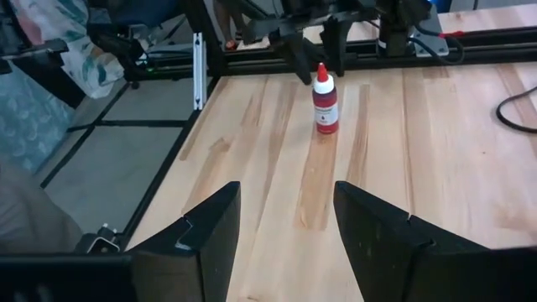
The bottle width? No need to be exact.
3 cm
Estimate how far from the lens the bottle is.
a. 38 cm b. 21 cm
a
